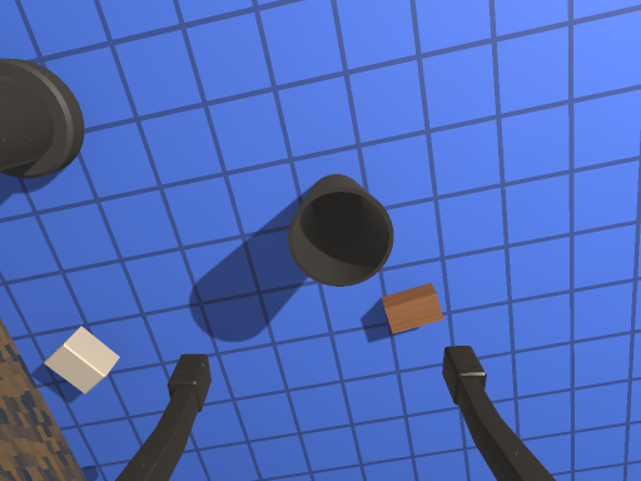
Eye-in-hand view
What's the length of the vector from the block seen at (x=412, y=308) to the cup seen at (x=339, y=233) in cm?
About 10 centimeters
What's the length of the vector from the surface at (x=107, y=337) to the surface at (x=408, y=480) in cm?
About 36 centimeters
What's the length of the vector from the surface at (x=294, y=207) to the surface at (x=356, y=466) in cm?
About 30 centimeters
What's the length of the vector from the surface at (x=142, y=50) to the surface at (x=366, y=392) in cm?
About 37 centimeters
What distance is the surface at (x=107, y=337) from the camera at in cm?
About 42 centimeters
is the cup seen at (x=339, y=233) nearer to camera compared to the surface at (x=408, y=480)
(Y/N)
Y
